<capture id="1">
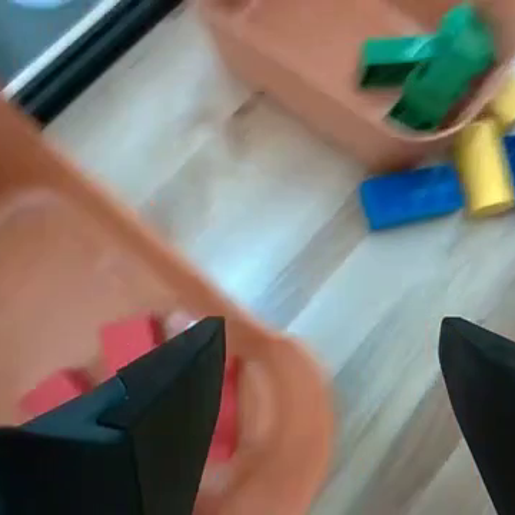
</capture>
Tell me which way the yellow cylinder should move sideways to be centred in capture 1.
left
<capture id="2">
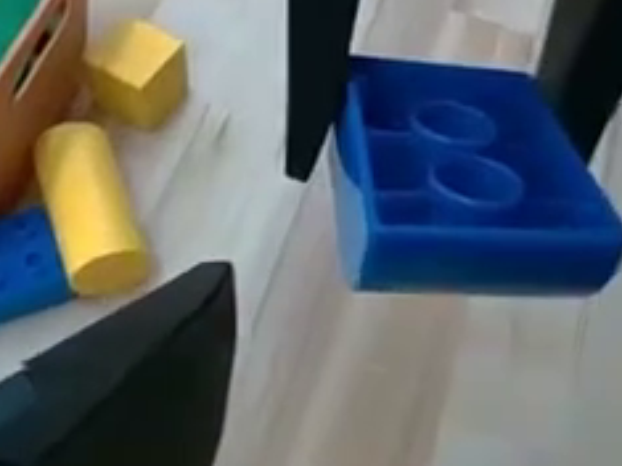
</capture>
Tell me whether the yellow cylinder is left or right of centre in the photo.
left
